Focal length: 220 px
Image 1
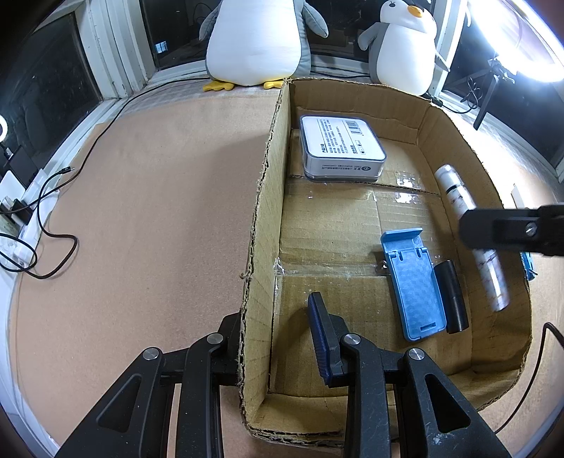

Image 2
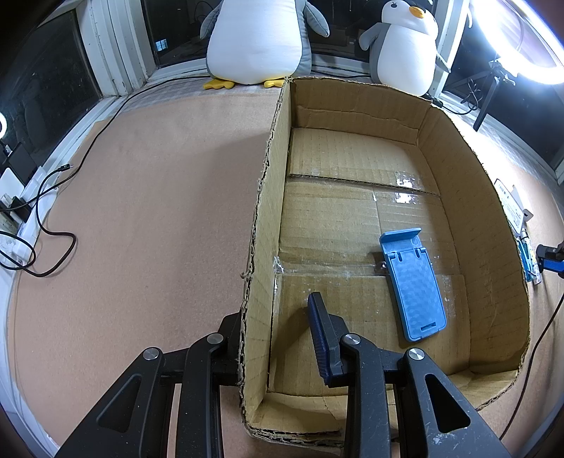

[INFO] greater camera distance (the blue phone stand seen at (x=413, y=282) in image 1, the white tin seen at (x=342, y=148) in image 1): The white tin
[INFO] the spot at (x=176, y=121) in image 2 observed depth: 240 millimetres
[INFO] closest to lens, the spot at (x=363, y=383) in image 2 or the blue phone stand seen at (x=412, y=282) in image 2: The spot at (x=363, y=383) in image 2
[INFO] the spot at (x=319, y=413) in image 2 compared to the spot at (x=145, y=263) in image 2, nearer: The spot at (x=319, y=413) in image 2
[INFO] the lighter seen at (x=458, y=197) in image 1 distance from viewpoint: 81 millimetres
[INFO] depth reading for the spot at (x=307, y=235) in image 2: 154 millimetres
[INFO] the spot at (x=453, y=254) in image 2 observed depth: 145 millimetres
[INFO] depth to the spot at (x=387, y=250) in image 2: 140 millimetres
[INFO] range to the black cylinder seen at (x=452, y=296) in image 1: 112 millimetres
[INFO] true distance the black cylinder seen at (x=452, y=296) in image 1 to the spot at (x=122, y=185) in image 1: 324 millimetres
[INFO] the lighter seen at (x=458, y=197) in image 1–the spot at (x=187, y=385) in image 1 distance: 140 millimetres
